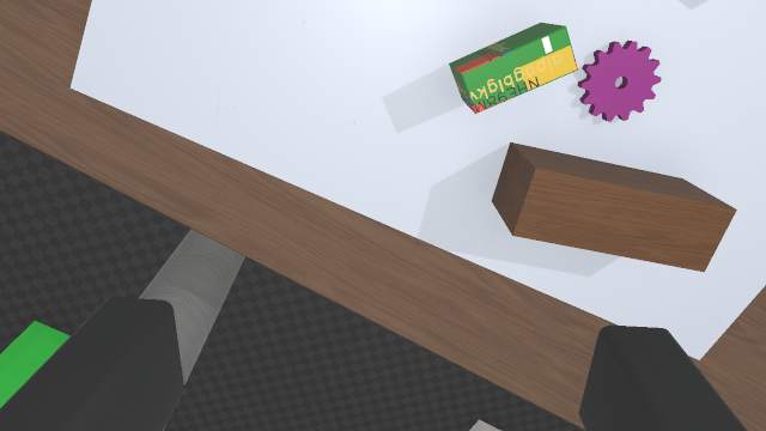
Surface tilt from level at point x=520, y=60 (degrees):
0
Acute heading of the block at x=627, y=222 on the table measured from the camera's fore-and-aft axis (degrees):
74
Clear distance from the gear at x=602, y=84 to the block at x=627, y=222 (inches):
1.2
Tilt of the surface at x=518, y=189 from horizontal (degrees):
90
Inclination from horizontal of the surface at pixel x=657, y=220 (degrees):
0
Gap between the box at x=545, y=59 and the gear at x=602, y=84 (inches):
0.9
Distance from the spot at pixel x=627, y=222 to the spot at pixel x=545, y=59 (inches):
4.6
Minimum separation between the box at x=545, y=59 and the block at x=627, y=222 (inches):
1.7
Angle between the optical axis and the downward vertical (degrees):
23
